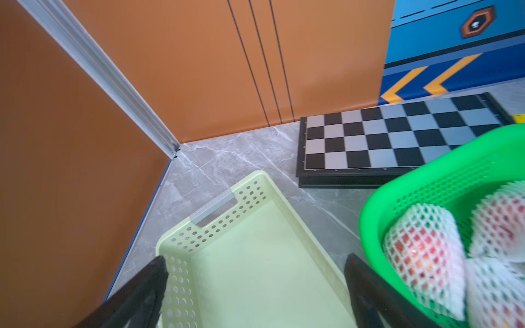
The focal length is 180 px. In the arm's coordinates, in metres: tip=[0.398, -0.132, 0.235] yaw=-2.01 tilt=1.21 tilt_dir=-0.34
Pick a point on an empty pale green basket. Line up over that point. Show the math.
Empty pale green basket: pixel (256, 227)
Spot straight below the gripper: (299, 308)
Gap right in the image ≈ -0.062 m
Gap up in the image ≈ 0.115 m
Image right, in the arm's axes = (cos(yaw), sin(yaw)) = (cos(-2.01), sin(-2.01)) = (-0.425, -0.905)
Image up, in the arm's axes = (-sin(yaw), cos(yaw)) = (0.905, -0.425)
Move = gap right × image right + gap up × image up = -0.062 × (-0.425, -0.905) + 0.115 × (0.905, -0.425) = (0.130, 0.007) m
Target = tip + move = (0.398, -0.132) + (0.130, 0.007) = (0.528, -0.125) m
Distance to move = √(0.130² + 0.007²) = 0.130 m
Lined up before the move (within 0.02 m)? 0.130 ≥ 0.02, so no
